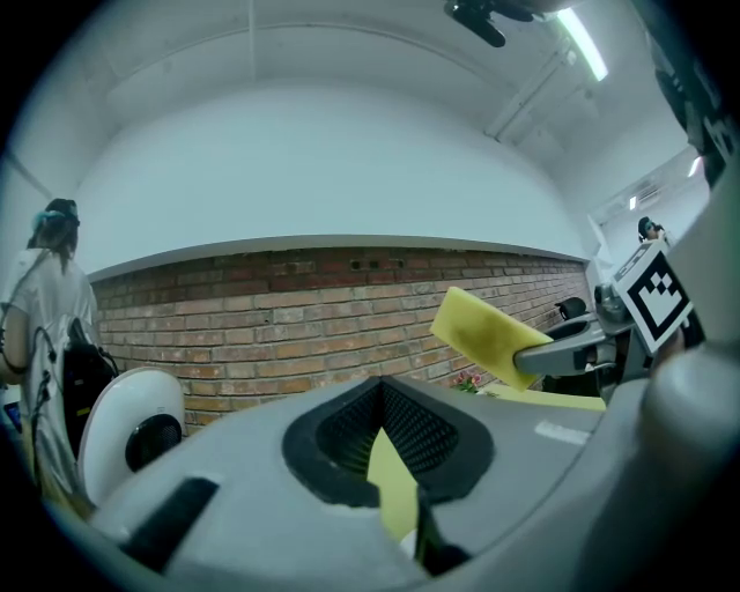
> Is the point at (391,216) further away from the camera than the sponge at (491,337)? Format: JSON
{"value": true}
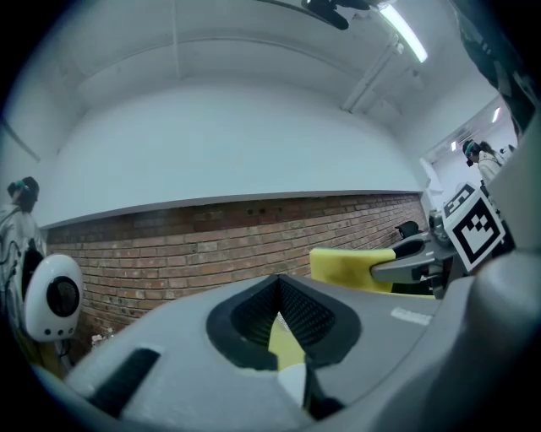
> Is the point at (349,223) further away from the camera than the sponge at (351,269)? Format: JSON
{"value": true}
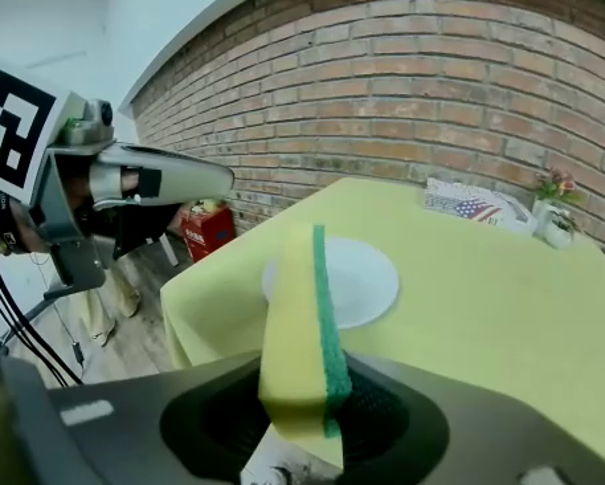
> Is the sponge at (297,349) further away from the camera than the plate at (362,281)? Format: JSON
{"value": false}
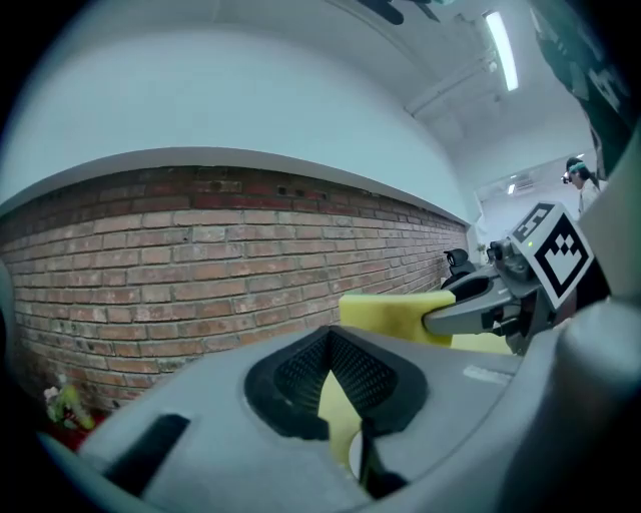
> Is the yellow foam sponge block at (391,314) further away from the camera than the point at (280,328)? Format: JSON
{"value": false}
